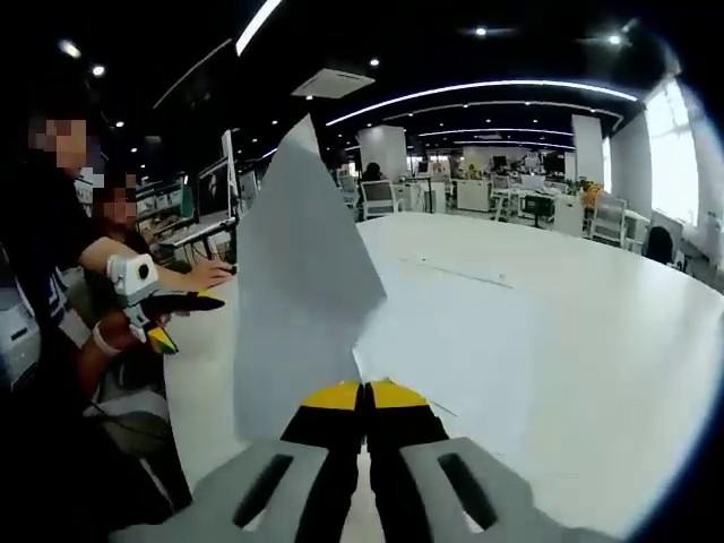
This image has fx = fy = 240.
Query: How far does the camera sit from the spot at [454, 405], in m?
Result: It's roughly 0.21 m from the lens.
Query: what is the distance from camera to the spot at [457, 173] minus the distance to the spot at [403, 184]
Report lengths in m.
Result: Just about 1.42 m.
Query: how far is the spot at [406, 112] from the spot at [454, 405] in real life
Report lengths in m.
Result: It's about 5.73 m.
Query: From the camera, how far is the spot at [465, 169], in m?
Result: That's 4.76 m.
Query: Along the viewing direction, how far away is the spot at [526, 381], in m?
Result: It's roughly 0.21 m from the lens.
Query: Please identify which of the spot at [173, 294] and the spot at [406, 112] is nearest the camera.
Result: The spot at [173, 294] is closer.
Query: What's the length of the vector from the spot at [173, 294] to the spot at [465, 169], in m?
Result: Somewhere around 5.77 m.
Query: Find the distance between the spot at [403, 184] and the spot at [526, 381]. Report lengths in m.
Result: Around 3.59 m.
